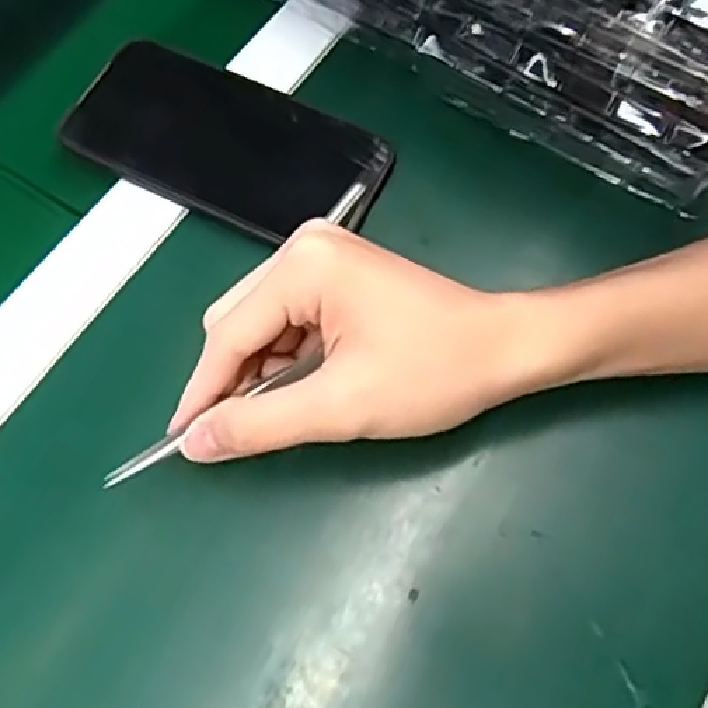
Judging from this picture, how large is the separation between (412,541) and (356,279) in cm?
11.2

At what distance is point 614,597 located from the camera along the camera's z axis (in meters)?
0.33

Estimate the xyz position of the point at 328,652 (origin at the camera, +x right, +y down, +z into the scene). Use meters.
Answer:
(-0.010, 0.113, 0.333)

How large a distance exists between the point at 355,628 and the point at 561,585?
0.273ft

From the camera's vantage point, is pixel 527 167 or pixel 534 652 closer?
pixel 534 652

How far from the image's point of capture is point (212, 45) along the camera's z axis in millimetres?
1218

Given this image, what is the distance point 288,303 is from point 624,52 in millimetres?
170

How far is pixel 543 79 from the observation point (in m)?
0.35

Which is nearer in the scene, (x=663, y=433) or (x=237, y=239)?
(x=663, y=433)

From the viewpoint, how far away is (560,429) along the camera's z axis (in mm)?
350

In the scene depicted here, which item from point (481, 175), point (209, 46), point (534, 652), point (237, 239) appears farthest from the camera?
point (209, 46)

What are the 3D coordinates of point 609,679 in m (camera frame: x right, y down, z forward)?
(0.097, 0.121, 0.327)

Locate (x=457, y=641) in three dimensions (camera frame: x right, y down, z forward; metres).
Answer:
(0.041, 0.110, 0.334)

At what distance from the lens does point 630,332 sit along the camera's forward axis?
0.32 meters

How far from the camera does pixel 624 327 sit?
312mm

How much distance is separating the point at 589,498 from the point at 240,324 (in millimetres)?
159

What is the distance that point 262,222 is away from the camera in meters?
0.38

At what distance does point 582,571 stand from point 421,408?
0.10 meters

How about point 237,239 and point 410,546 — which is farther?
point 237,239

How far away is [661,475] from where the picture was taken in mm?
344

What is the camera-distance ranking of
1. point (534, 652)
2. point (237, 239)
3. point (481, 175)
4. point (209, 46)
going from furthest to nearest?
point (209, 46) → point (481, 175) → point (237, 239) → point (534, 652)

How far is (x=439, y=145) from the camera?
434 millimetres

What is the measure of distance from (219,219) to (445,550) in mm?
185
